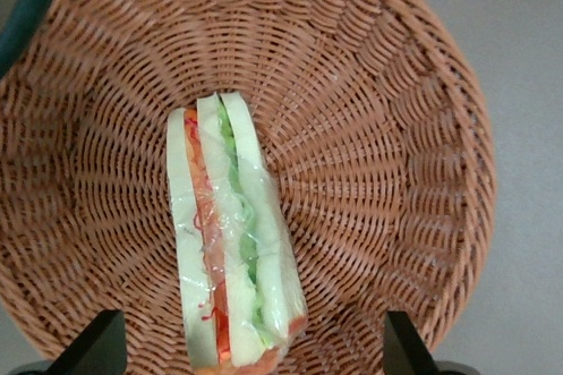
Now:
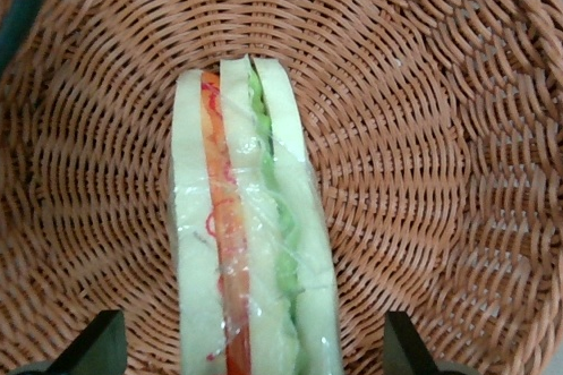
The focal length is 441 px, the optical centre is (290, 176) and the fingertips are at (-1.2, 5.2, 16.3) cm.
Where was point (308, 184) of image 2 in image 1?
[263, 184]
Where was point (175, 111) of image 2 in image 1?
[167, 143]
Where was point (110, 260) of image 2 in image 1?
[141, 257]
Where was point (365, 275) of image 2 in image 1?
[333, 245]
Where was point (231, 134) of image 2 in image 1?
[207, 155]
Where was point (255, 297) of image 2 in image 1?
[227, 265]
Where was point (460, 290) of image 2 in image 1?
[409, 248]
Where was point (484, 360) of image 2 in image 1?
[426, 298]
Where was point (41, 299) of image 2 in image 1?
[95, 291]
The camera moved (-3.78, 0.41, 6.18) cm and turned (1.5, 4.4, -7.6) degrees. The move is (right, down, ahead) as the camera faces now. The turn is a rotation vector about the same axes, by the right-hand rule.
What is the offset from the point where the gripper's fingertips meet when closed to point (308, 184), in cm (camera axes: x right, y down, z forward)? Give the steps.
Same point in image 1: (263, 184)
Lens distortion: small
Corrected for the turn = (263, 184) rotated by (-1.5, -4.4, 7.6) degrees = (227, 190)
Shift in x = 227 - 308 = -81 px
Pixels from centre = 227 - 290 = -63 px
Depth = (focal length * move right - pixels from centre * move ahead) / shift = (441 * (-3.78) - (-63) * 6.18) / (-81) = (-1666.98 - (-389.34)) / (-81) = -1277.64 / (-81) = 15.8 cm
Right of the camera = (x - centre x) * depth / focal length = (308 - 290) * 15.8 / 441 = 0.6 cm
Down from the camera = (y - centre y) * depth / focal length = (184 - 176) * 15.8 / 441 = 0.3 cm
From the fingertips = (right, down, depth) - fingertips = (0.6, 0.3, 15.8) - (-1.2, 5.2, 16.3) = (1.8, -4.9, -0.5) cm
If I closed now, would that point be between the fingertips? no
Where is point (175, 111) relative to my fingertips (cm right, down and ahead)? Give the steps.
Same point in image 1: (167, 143)
Lens distortion: small
Corrected for the turn = (167, 143) rotated by (-1.5, -4.4, 7.6) degrees = (135, 135)
Shift in x = 135 - 175 = -40 px
Pixels from centre = 135 - 290 = -155 px
Depth = (focal length * move right - pixels from centre * move ahead) / shift = (441 * (-3.78) - (-155) * 6.18) / (-40) = (-1666.98 - (-957.9)) / (-40) = -709.08 / (-40) = 17.7 cm
Right of the camera = (x - centre x) * depth / focal length = (175 - 290) * 17.7 / 441 = -4.6 cm
Down from the camera = (y - centre y) * depth / focal length = (111 - 176) * 17.7 / 441 = -2.6 cm
From the fingertips = (right, down, depth) - fingertips = (-4.6, -2.6, 17.7) - (-1.2, 5.2, 16.3) = (-3.4, -7.8, 1.4) cm
If I closed now, would that point be between the fingertips? no
